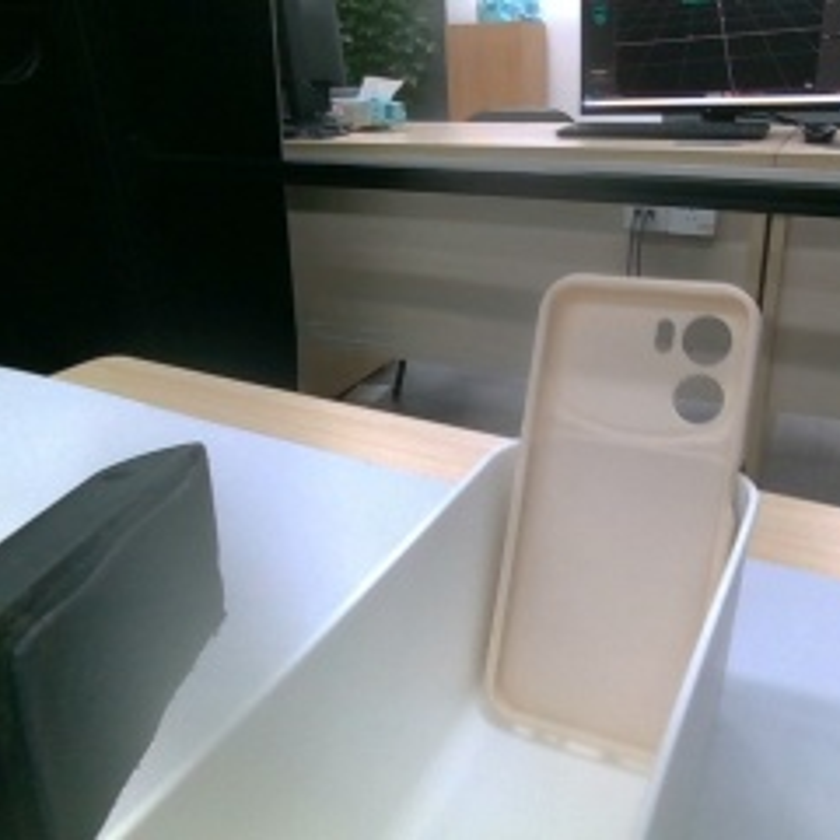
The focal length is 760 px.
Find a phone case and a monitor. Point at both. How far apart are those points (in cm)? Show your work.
Phone case: pixel (621, 537), depth ≈ 28.0 cm
Monitor: pixel (719, 61), depth ≈ 158.3 cm
Offset across the image ≈ 88.2 cm
Depth offset = 158.3 - 28.0 = 130.3 cm
Straight-line distance = sqrt(offset across the image^2 + depth offset^2) = sqrt(88.2^2 + 130.3^2) = 157.3 cm
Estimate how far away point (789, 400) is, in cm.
148.3
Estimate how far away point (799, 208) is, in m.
0.98
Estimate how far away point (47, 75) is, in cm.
142.0
